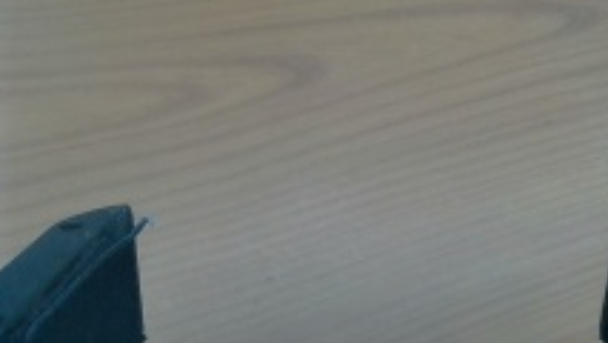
Looking at this photo, what's the depth of point (458, 4)?
Maybe 0.226 m.

what is distance of point (112, 167) to the camera
Close to 0.188 m.

Check which of the bare tray seen at (395, 84) and point (212, 230) is farther from the camera.
That would be the bare tray seen at (395, 84).

How far back from the lens is point (278, 58)?
The depth is 0.213 m.

